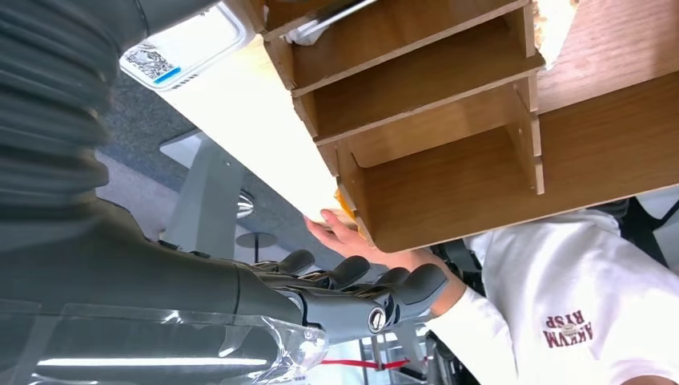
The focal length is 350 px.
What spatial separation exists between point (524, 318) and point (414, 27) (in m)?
0.723

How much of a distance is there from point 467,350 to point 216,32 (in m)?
0.723

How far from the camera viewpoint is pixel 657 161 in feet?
0.575

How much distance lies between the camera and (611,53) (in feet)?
0.607

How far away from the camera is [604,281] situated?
67.3cm

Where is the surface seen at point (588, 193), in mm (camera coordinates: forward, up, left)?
(181, 2, -133)

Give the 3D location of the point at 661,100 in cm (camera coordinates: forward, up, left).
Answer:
(18.7, 5.3, -17.7)

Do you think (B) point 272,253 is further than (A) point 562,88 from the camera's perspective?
Yes

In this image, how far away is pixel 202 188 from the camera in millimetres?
1305

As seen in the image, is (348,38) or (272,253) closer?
(348,38)

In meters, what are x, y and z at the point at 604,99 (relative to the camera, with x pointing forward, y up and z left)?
(0.199, 0.057, -0.155)

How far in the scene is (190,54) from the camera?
0.201 meters

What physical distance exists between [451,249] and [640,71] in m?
0.848

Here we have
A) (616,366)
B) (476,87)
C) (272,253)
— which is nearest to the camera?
(476,87)

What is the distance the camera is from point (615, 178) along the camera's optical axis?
18.0 cm

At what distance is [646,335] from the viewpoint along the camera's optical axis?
2.067 feet

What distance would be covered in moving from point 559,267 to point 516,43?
71.4cm

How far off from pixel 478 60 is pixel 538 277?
0.704 metres

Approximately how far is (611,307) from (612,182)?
2.107ft

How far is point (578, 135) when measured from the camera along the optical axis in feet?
0.643

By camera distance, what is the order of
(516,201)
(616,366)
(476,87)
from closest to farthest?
(476,87) < (516,201) < (616,366)

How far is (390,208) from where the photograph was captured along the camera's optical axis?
0.222 m

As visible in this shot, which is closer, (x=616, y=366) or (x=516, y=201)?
(x=516, y=201)
